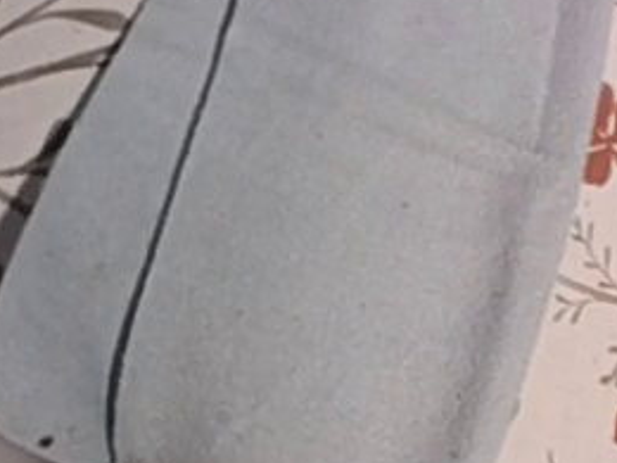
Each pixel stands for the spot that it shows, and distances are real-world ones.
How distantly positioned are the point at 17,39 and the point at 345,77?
0.047 meters

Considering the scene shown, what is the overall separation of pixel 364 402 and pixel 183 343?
0.028 m

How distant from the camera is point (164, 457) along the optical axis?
103 millimetres

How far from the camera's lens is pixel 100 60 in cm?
10.5

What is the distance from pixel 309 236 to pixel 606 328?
0.057 meters

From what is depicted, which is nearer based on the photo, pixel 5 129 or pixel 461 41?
pixel 5 129

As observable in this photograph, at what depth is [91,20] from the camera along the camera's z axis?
0.104 metres

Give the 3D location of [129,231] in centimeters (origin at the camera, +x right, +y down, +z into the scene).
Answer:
(-2.3, 0.0, 10.4)

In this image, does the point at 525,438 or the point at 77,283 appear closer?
the point at 77,283

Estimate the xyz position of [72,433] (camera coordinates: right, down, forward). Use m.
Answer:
(-0.029, 0.027, 0.099)

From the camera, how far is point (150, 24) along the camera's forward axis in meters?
0.107

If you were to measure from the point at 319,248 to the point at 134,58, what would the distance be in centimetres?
3.7

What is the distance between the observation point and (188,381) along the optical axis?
105 millimetres

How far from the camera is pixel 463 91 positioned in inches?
4.93

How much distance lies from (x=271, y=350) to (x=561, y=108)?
63 millimetres

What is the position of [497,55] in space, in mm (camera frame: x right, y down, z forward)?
(31, -27, 128)

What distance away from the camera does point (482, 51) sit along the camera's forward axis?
12.7cm

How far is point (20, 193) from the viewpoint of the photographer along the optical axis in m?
0.099

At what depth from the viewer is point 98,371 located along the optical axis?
101 mm

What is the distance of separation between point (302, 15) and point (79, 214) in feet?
0.144
